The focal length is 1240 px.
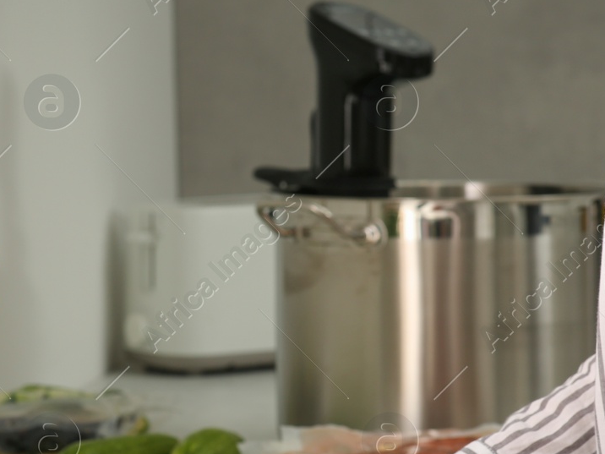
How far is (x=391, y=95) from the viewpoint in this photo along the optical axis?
159 cm

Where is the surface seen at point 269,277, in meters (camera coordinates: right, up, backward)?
(-0.06, -0.09, -2.24)

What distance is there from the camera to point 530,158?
2.88 meters

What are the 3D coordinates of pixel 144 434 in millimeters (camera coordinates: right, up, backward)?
(-160, -209, -1234)

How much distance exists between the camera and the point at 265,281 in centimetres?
222

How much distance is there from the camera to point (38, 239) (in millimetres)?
1748

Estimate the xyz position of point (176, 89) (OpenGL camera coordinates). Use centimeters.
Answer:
(-29, 32, -286)

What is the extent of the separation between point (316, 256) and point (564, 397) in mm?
559

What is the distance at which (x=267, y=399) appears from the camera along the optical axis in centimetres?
186

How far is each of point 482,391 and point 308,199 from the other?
27 centimetres

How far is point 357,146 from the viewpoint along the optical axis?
151cm

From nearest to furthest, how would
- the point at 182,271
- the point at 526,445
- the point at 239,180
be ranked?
the point at 526,445
the point at 182,271
the point at 239,180

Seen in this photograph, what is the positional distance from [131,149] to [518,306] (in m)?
1.30

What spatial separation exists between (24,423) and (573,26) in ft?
6.31

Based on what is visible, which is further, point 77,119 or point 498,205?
point 77,119

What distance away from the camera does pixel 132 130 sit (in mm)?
2435

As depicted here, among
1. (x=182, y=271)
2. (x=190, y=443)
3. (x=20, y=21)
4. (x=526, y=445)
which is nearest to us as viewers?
(x=526, y=445)

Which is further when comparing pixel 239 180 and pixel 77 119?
pixel 239 180

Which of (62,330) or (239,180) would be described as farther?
(239,180)

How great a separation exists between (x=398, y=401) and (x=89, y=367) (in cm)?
83

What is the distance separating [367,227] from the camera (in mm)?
1285

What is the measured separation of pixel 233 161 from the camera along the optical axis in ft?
9.37

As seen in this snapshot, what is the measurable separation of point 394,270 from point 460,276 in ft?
0.22
